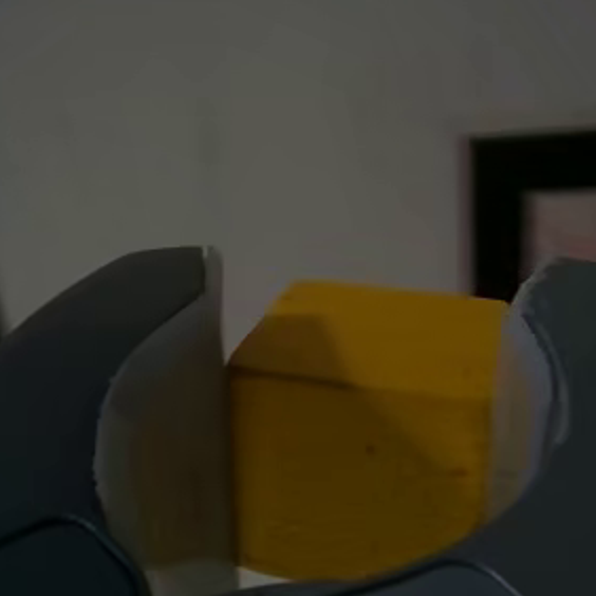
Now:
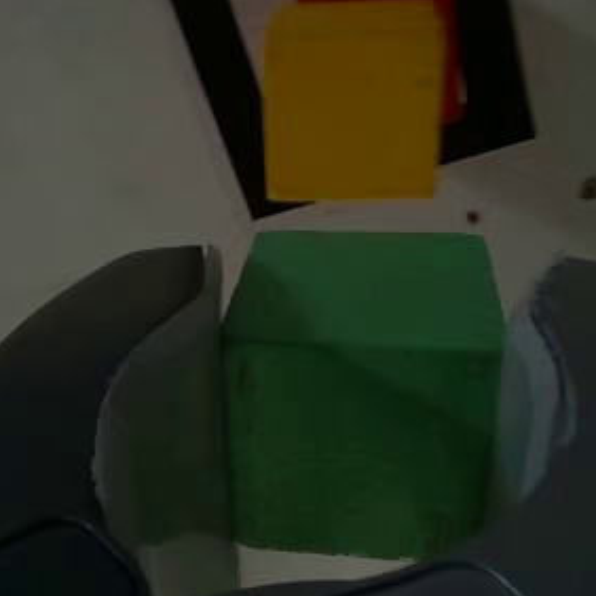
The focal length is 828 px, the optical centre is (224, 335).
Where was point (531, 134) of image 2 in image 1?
out of view
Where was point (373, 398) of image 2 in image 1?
moved
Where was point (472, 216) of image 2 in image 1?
out of view
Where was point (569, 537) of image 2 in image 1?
on the gripper
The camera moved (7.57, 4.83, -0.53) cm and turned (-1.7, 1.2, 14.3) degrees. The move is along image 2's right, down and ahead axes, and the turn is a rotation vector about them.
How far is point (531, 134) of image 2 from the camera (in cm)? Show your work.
Match in image 1: out of view, so can't triangulate
Estimated depth ≈ 26.4 cm
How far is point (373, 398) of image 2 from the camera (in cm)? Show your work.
Match in image 1: it moved, so can't triangulate
Estimated depth ≈ 10.5 cm
